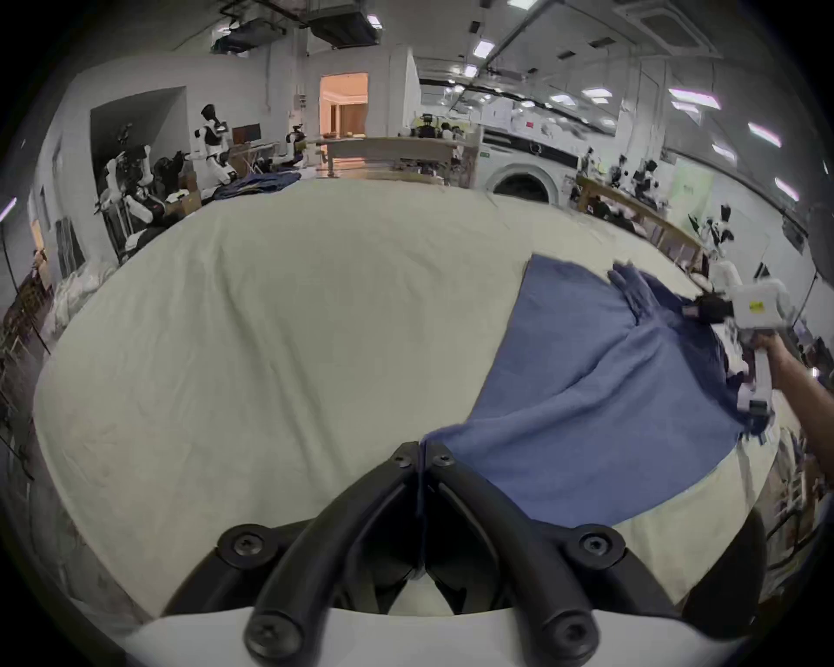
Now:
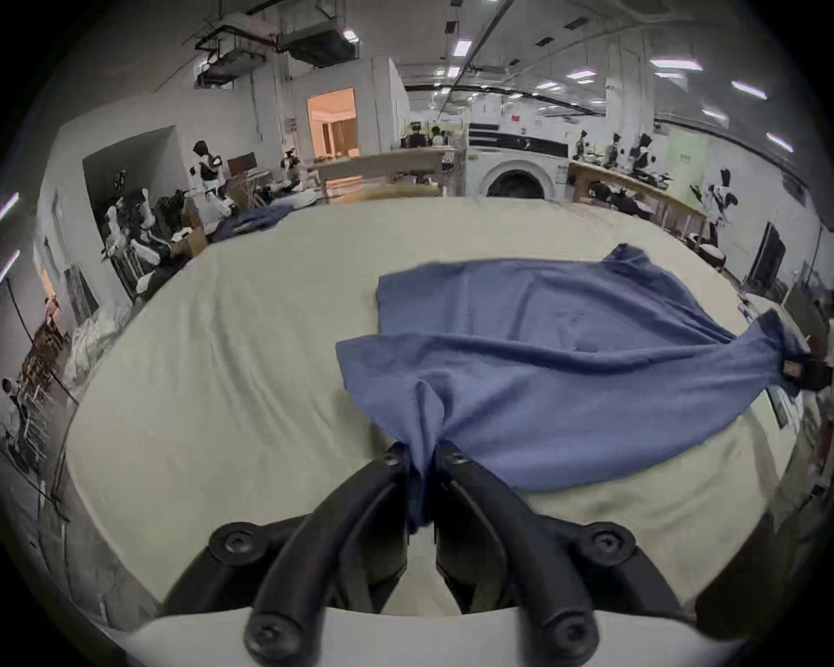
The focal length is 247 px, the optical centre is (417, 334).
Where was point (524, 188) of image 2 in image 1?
[529, 192]
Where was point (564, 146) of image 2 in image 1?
[575, 158]
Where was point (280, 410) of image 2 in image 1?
[285, 366]
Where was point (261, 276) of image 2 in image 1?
[266, 234]
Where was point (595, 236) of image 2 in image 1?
[598, 244]
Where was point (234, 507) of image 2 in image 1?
[221, 478]
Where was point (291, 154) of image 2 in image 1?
[298, 129]
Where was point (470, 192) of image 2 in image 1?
[478, 187]
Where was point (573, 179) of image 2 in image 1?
[577, 191]
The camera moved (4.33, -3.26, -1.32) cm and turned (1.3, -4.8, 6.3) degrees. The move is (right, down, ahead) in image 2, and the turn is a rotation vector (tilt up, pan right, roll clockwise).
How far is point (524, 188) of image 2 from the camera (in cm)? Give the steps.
Same point in image 1: (529, 192)
Lens distortion: too large to triangulate
Estimated depth: about 113.7 cm
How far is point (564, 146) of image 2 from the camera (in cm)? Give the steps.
Same point in image 1: (575, 158)
Lens distortion: too large to triangulate
Estimated depth: about 91.9 cm
